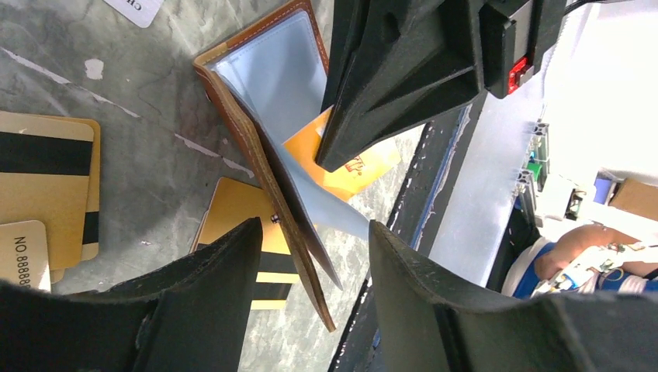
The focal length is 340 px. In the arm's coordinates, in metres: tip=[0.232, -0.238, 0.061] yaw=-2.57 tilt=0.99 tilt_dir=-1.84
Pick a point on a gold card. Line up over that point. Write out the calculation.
Gold card: at (23, 247)
Spot straight below the gripper: (244, 200)
Error right in the picture ≈ -0.092 m
Error up in the picture ≈ 0.008 m, ignoring height (the point only appears below the landing spot because of the viewpoint)
Picture right, in the arm's axes = (cos(yaw), sin(yaw)) = (cos(-2.57), sin(-2.57)) = (-0.841, -0.541)
Picture up, in the arm's axes = (-sin(yaw), cos(yaw)) = (0.541, -0.841)
Move = error right × picture right + error up × picture up = -0.092 × (-0.841, -0.541) + 0.008 × (0.541, -0.841) = (0.082, 0.043) m
Goal = tip + move = (0.232, -0.238) + (0.082, 0.043) = (0.314, -0.195) m
Distance to move = √(0.082² + 0.043²) = 0.093 m
Lined up to begin with (within 0.02 m)? 0.093 ≥ 0.02, so no
